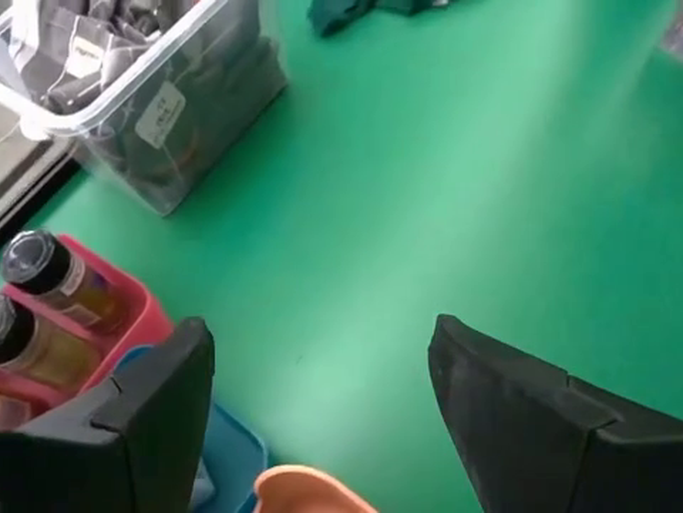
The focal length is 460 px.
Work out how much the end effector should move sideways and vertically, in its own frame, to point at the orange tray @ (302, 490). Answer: Right by 0.1 inches and down by 6.2 inches.
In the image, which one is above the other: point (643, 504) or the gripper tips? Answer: The gripper tips.
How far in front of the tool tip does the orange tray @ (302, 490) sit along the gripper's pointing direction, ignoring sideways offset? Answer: 4.1 inches.
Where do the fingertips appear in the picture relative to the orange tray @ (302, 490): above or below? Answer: Above.
